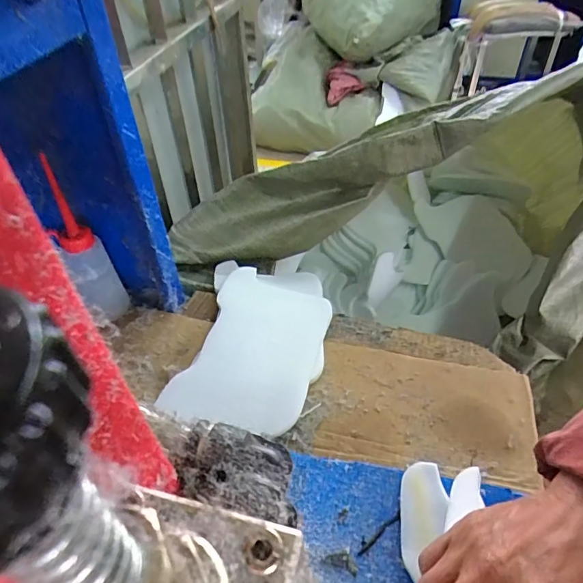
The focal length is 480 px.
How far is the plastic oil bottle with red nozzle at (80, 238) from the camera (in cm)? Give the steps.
Endpoints: (39, 152), (123, 315)
Actual size ≈ 19.1 cm
Size in pixels = √((123 - 39)² + (315 - 152)²) = 183 px
Depth = focal length × actual size / size in pixels = 480 × 19.1 / 183 = 50.1 cm
